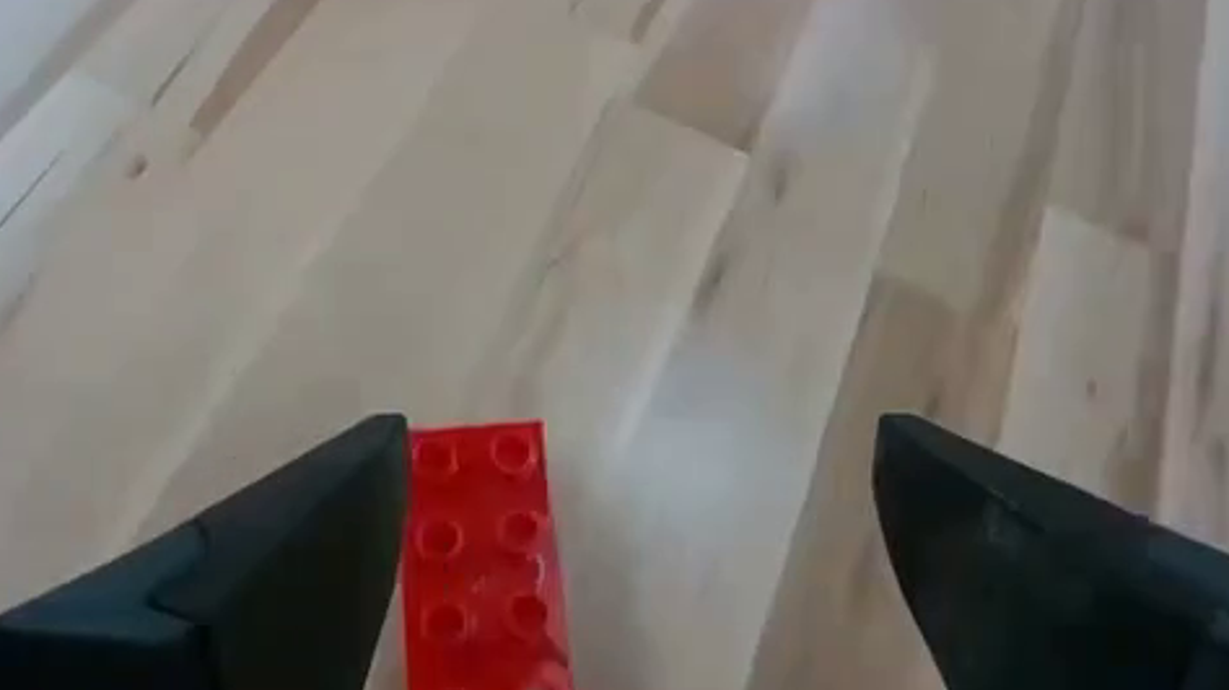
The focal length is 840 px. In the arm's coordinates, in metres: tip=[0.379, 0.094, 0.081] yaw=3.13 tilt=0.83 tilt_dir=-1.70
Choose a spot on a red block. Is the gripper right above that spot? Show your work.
Red block: at (491, 680)
Going straight down, the gripper lands at: (570, 578)
Gap right in the picture ≈ -0.017 m
Gap up in the picture ≈ -0.023 m
Picture right, in the arm's axes = (cos(yaw), sin(yaw)) = (cos(3.13), sin(3.13)) = (-1.000, 0.012)
Picture up, in the arm's axes = (-sin(yaw), cos(yaw)) = (-0.012, -1.000)
Move = gap right * picture right + gap up * picture up = -0.017 * (-1.000, 0.012) + (-0.023) * (-0.012, -1.000) = (0.017, 0.023) m
Target = tip + move = (0.379, 0.094) + (0.017, 0.023) = (0.396, 0.117) m
Length of the move = sqrt(0.017^2 + 0.023^2) = 0.029 m
Lined up (within 0.02 m)? 0.029 >= 0.02, so no
